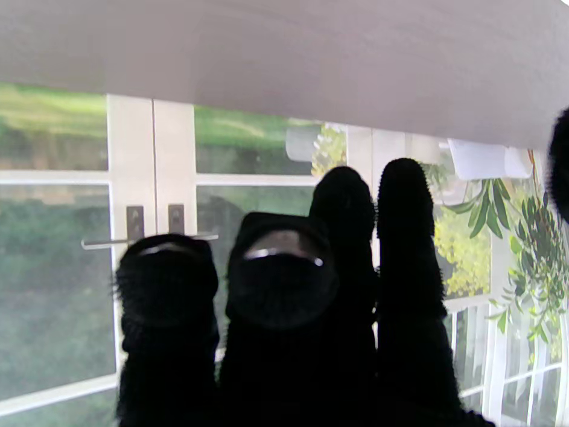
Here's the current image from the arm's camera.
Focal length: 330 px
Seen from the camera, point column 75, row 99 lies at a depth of 34.1 cm.
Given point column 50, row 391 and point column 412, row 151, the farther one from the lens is point column 412, row 151.
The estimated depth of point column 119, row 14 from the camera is 21.4 cm.
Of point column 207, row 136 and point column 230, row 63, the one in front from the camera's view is point column 230, row 63.
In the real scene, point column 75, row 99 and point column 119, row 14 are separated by 16.4 cm, point to point.
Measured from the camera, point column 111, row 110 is 35.2 cm away.
